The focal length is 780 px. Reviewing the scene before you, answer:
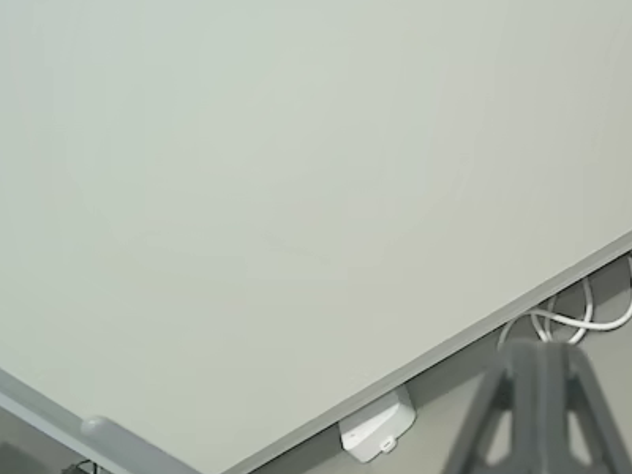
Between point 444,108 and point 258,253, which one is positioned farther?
point 258,253

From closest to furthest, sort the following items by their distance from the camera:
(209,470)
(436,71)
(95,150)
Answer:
(436,71) < (95,150) < (209,470)

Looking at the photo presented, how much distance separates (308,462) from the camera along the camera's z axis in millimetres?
1054

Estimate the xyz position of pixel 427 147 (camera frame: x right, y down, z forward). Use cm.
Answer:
(10.1, -8.3, 72.6)

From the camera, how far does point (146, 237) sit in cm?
83.0

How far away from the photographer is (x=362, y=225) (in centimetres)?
78.5

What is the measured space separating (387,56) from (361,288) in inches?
9.97

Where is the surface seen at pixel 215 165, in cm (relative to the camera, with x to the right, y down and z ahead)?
(-8.7, -6.3, 77.0)

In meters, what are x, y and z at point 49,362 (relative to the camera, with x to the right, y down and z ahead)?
(-0.284, 0.142, 0.946)

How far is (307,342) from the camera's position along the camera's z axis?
2.899ft

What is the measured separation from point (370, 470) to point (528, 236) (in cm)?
36.5

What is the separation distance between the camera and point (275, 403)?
94.3 centimetres

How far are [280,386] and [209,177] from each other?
0.28 metres

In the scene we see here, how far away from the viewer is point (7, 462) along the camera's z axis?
2.03 metres

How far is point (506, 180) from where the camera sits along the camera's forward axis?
2.400ft

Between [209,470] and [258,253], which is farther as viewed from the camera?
[209,470]

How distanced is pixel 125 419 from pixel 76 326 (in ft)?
0.47

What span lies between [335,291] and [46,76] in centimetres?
31.5

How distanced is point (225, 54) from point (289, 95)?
2.35 inches

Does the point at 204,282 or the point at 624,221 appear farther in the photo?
the point at 204,282

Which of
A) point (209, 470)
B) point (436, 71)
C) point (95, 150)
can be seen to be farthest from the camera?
point (209, 470)

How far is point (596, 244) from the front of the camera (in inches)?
29.82

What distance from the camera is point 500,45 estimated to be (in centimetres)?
66.2
